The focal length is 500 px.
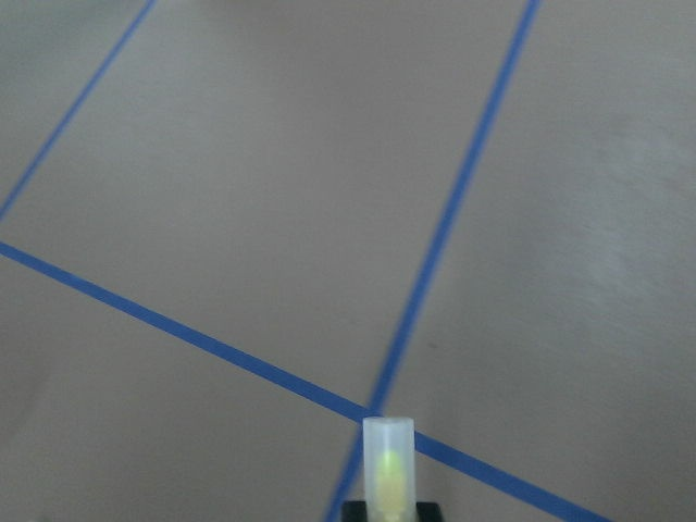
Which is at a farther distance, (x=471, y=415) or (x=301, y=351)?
(x=301, y=351)

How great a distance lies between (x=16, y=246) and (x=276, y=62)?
298 millimetres

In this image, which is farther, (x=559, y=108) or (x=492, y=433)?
(x=559, y=108)

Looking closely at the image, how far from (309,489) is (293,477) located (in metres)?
0.013

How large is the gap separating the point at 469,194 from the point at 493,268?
0.202 feet

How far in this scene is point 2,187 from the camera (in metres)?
0.508

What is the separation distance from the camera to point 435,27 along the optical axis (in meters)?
0.447

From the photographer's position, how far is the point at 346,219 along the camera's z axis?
384 mm

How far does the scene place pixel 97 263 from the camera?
16.94 inches

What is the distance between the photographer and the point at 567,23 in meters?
0.411

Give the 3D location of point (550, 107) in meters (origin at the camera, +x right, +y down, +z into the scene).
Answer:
(0.153, -0.115, 0.380)

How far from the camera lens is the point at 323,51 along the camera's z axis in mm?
471

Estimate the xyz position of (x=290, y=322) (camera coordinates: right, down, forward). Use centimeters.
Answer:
(-4.1, 4.5, 35.8)

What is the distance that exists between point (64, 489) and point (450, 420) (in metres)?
0.270

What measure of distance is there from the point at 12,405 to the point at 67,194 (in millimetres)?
197

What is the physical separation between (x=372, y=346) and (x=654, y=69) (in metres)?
0.292

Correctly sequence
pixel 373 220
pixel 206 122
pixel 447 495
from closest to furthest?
pixel 447 495, pixel 373 220, pixel 206 122

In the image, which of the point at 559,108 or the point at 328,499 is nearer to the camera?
the point at 328,499

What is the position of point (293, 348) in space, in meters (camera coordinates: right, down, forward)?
(-0.038, 0.062, 0.349)

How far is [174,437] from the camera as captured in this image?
1.125 ft

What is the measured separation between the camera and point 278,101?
1.503 ft

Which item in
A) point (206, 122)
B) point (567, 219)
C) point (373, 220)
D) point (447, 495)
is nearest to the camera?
point (447, 495)

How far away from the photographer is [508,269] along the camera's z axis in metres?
0.333
